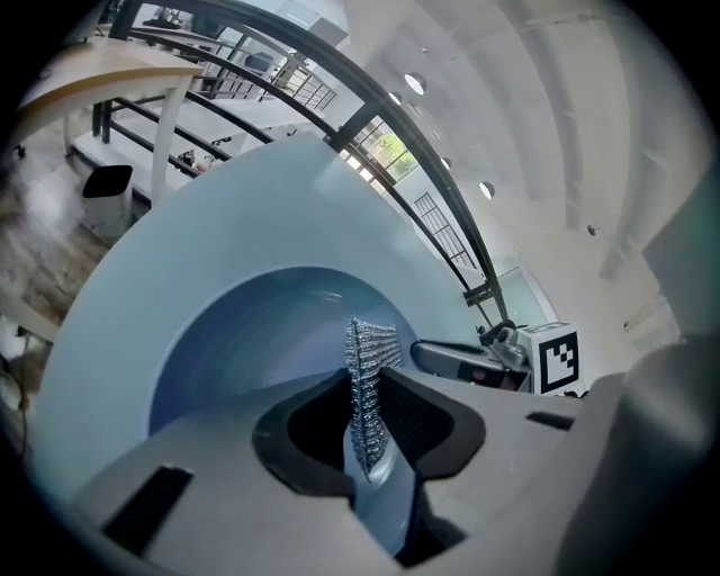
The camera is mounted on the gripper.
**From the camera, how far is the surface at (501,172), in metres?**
3.759 m, roughly.

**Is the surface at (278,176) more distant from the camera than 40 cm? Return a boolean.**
false

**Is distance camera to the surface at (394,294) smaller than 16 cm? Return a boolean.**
false

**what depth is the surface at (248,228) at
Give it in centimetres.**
About 13.9 cm from the camera.

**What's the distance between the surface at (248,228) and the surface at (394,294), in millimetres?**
My estimate is 239 mm.

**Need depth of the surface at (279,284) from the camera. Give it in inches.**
Looks like 4.5 in.

